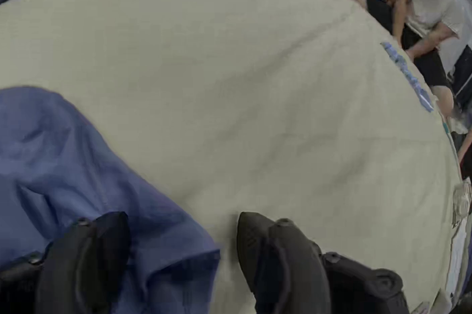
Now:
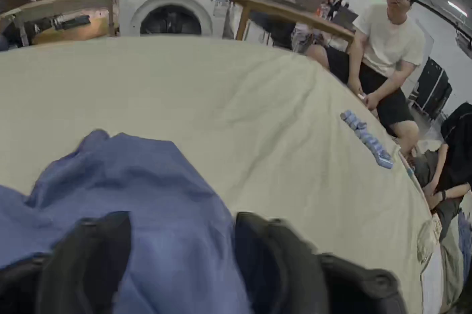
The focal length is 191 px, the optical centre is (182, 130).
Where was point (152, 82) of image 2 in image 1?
out of view
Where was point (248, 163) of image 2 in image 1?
[294, 42]
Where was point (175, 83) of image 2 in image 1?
out of view
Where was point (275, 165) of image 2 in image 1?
[322, 51]
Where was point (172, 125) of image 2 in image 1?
[209, 6]
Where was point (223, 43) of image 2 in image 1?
out of view
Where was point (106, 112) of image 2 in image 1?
[136, 1]
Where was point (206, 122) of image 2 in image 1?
[246, 8]
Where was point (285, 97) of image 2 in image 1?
[325, 9]
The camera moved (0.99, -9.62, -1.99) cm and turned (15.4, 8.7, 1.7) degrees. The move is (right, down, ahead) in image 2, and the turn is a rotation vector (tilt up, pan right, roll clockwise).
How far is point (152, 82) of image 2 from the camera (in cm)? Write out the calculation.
In image 1: out of view, so can't triangulate
Estimated depth ~ 37.2 cm
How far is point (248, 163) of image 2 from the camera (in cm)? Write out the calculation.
In image 1: (294, 42)
Lens distortion: too large to triangulate
Estimated depth ~ 24.2 cm
